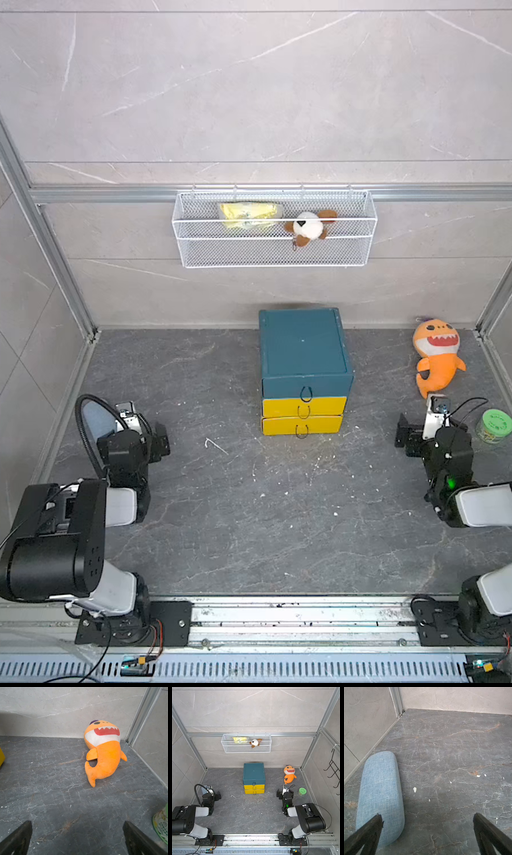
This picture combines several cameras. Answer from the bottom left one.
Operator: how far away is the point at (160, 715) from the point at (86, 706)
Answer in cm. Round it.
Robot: Roughly 28 cm
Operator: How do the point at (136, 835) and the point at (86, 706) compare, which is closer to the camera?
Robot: The point at (136, 835)
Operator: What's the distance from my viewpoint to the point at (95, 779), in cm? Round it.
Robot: Roughly 26 cm
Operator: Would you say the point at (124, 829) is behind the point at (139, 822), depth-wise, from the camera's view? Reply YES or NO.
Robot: NO
